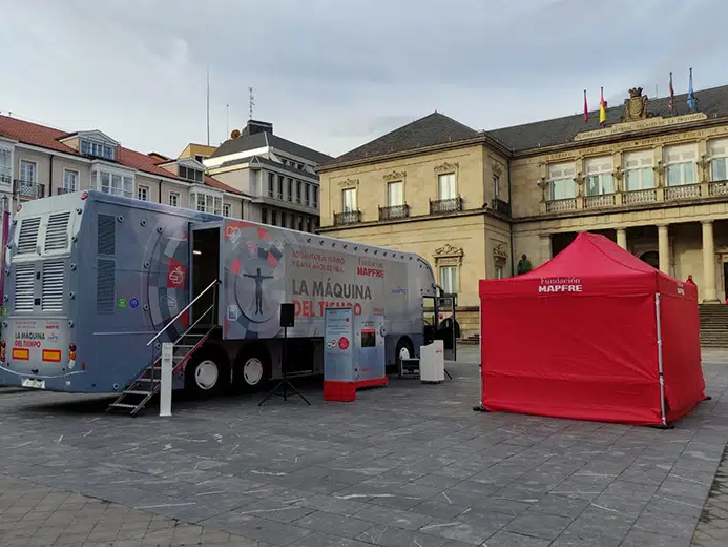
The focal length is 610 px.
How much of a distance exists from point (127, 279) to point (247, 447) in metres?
4.89

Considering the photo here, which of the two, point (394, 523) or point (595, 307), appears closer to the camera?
point (394, 523)

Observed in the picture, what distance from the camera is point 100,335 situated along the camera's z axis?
35.6ft

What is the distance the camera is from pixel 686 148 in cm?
3838

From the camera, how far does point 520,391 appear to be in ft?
36.8

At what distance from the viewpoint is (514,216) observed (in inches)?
1726

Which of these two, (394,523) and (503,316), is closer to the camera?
(394,523)

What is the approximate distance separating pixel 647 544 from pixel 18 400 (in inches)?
528

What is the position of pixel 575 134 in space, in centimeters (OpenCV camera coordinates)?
(1464, -966, 4300)

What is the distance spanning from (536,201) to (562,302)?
33.9m

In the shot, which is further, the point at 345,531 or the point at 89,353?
the point at 89,353

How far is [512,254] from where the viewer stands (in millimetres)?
43556

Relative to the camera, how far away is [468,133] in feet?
136

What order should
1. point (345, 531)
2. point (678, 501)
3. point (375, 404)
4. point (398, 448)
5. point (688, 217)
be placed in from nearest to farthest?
point (345, 531) < point (678, 501) < point (398, 448) < point (375, 404) < point (688, 217)

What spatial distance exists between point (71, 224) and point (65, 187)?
3711cm

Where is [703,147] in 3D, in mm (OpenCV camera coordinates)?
(20467, -7578, 37586)

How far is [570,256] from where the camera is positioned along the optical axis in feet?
38.1

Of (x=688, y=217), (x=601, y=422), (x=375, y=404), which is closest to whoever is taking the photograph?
(x=601, y=422)

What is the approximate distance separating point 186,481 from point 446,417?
557 centimetres

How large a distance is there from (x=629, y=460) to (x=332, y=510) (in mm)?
4080

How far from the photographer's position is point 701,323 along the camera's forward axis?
113ft

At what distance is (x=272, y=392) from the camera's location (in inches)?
497

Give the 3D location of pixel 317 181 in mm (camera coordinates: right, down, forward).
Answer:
(-5296, -10508, 70077)
